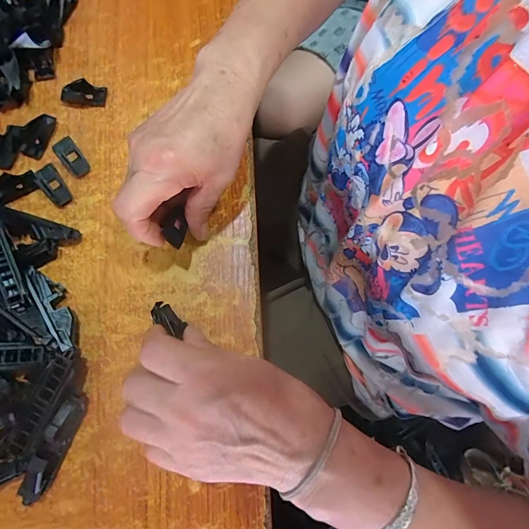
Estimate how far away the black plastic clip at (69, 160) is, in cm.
32.5
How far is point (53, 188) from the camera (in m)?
0.32
